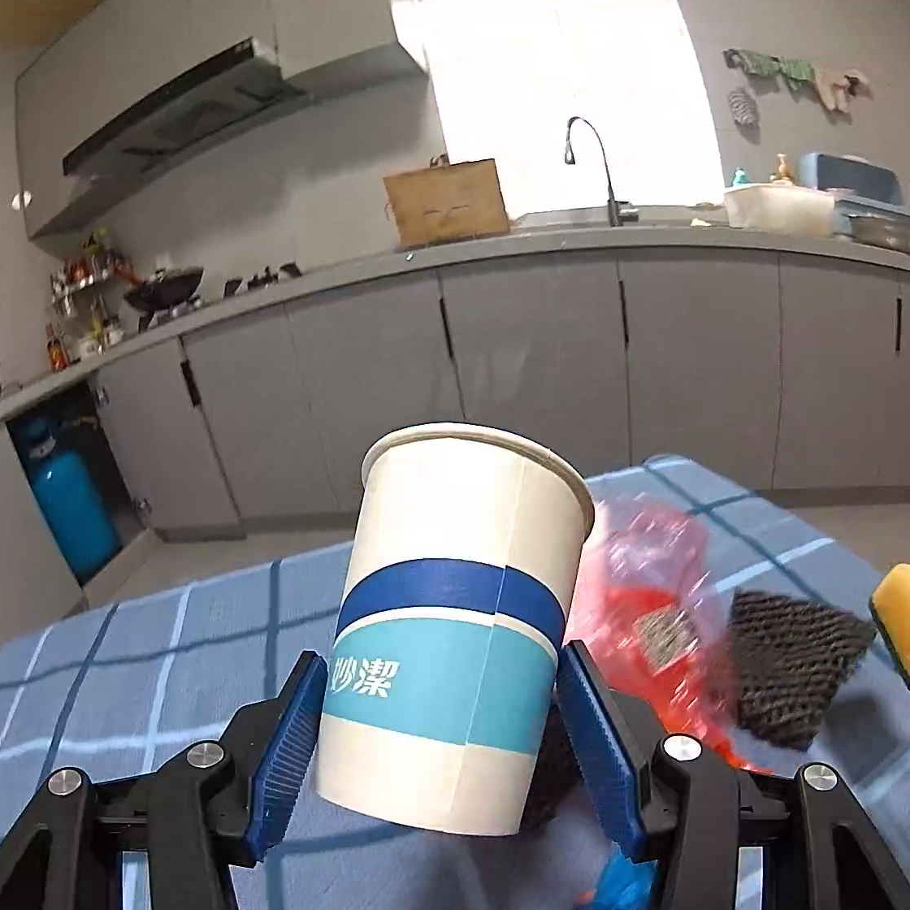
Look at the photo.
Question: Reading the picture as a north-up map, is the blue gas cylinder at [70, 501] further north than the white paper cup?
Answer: Yes

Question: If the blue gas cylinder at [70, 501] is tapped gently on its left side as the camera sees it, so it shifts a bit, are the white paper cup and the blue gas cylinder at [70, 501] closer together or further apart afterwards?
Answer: Closer together

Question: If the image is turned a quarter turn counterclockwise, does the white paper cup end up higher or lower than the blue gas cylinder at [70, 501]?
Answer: Higher

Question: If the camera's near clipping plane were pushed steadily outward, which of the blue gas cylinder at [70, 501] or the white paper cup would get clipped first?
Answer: The white paper cup

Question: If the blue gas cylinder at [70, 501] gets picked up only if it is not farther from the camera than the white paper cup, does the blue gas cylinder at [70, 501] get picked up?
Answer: No

